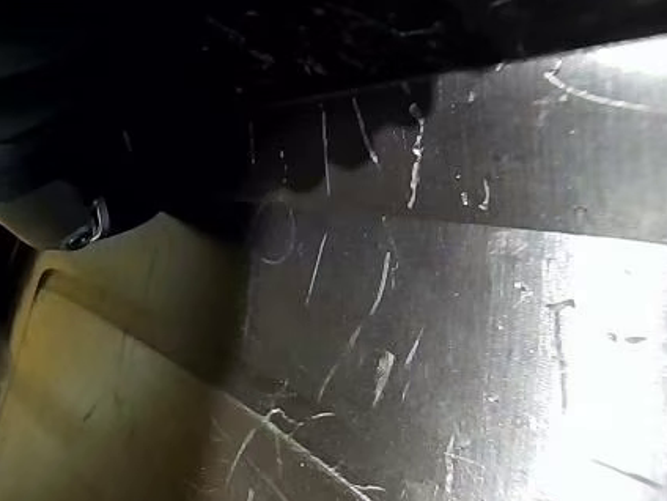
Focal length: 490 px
Operator: Could you tell me how far apart the spot at column 584, row 463 and the spot at column 420, row 358 really are?
[a] 4.5 in
[b] 2.2 in
[c] 0.5 in
[d] 1.0 in
Robot: d
Operator: How far is the spot at column 420, row 358 from where the picture was taken?
[a] 1.7 in
[b] 2.4 in
[c] 3.4 in
[d] 1.2 in
Robot: c
Operator: distance camera the spot at column 631, row 188
[a] 2.8 in
[b] 5.0 in
Robot: a
Operator: Quick one: depth of the spot at column 596, row 430?
[a] 3.9 in
[b] 2.8 in
Robot: b
